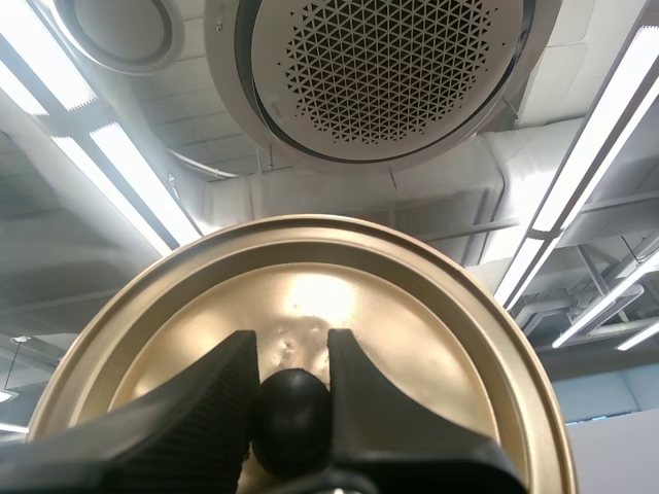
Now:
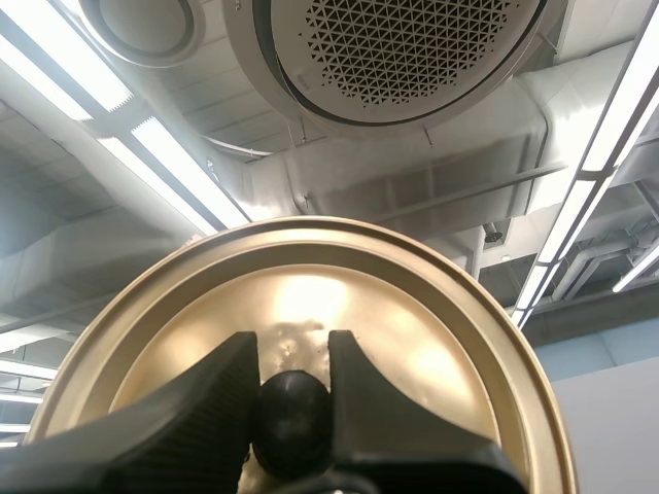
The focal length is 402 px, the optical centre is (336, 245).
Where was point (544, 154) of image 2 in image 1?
[499, 210]
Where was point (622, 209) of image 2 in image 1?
[565, 269]
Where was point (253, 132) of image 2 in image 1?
[221, 152]
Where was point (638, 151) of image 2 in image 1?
[582, 218]
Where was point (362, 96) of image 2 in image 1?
[334, 132]
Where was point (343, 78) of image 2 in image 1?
[316, 112]
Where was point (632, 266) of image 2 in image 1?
[571, 323]
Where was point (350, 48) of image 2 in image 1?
[326, 85]
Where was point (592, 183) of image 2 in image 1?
[541, 242]
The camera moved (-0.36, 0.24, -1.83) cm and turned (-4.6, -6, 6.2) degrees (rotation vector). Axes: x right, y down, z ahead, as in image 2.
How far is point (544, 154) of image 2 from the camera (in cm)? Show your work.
Match in image 1: (499, 210)
Lens distortion: small
Without the rotation = (499, 210) rotated by (4.6, 6, -6.2) degrees = (546, 154)
Disparity in x = 546 - 544 = 2 px, too small to triangulate
Estimated depth ~ 202.7 cm
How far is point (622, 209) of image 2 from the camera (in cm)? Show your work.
Match in image 1: (565, 269)
Lens distortion: small
Without the rotation = (565, 269) rotated by (4.6, 6, -6.2) degrees = (624, 208)
Disparity in x = 624 - 622 = 2 px, too small to triangulate
Estimated depth ~ 363.7 cm
